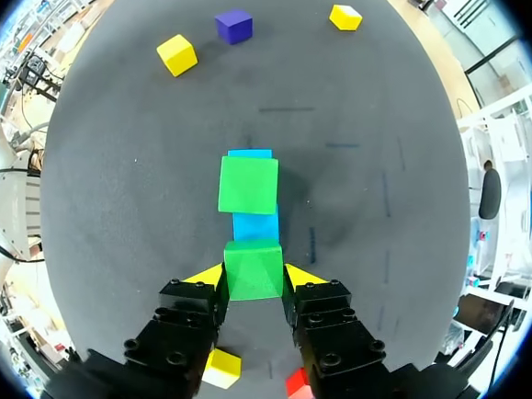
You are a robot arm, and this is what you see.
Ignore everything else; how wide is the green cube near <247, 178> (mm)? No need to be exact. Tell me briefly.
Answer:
Somewhere near 30 millimeters.
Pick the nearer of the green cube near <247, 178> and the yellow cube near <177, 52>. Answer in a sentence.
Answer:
The green cube sits closer.
